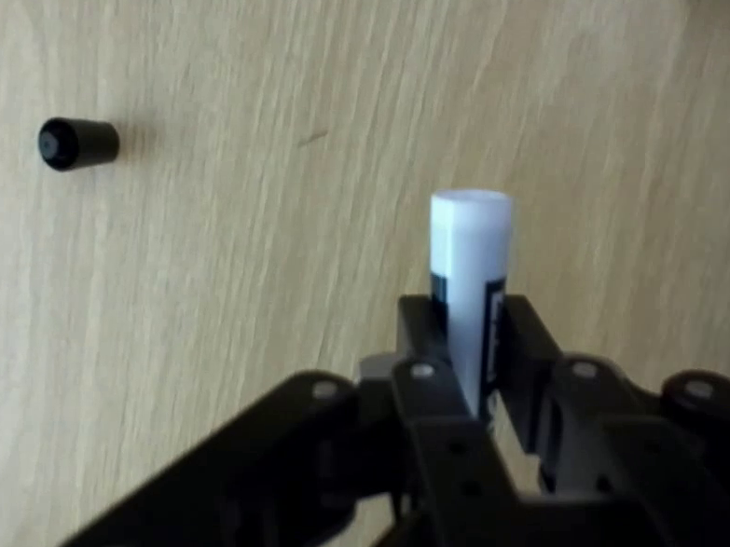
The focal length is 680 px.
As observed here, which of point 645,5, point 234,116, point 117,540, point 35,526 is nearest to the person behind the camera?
point 117,540

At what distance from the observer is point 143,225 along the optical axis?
10.25 inches

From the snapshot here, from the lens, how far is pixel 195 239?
10.01 inches

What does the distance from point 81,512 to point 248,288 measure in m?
0.14

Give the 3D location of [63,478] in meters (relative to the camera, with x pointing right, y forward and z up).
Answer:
(-0.134, 0.299, -0.091)

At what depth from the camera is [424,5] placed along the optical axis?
0.21m

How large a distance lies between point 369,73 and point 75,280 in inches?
5.83

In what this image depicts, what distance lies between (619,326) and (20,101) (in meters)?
0.24

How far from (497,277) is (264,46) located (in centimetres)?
12.7

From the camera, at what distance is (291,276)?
245 millimetres

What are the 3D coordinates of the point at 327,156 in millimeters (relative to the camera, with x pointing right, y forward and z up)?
(-13, 232, 40)

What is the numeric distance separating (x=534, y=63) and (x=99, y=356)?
202 mm

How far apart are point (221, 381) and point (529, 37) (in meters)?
0.16

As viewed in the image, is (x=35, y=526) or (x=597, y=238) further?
(x=35, y=526)

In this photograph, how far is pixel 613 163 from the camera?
205 millimetres

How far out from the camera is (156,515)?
90 millimetres

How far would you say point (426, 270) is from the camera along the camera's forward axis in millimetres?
229

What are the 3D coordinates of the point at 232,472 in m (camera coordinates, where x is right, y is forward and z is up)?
(-0.019, 0.098, -0.029)

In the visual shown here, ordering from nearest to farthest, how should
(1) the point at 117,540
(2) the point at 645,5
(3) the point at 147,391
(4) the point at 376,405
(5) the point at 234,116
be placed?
(1) the point at 117,540 < (4) the point at 376,405 < (2) the point at 645,5 < (5) the point at 234,116 < (3) the point at 147,391

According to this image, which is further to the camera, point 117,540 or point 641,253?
point 641,253

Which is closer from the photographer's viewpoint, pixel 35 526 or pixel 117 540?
pixel 117 540

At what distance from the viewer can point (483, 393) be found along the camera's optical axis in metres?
0.16

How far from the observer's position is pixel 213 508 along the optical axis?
0.09 m
